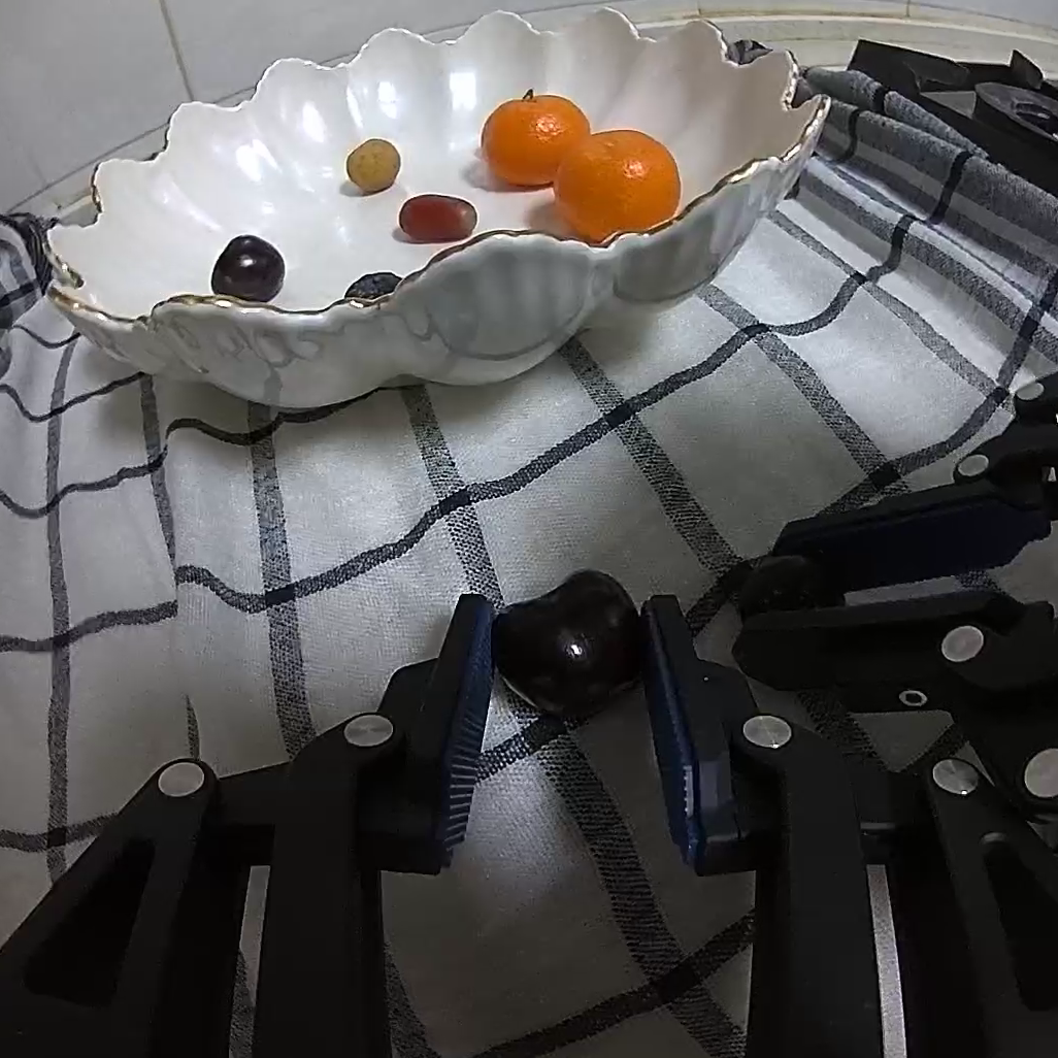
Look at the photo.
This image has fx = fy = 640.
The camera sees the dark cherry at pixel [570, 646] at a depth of 11 cm.
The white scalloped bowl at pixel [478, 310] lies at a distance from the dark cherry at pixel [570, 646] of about 7 cm.
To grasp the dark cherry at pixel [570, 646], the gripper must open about 3 cm.
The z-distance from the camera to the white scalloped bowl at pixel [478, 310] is 12 cm.
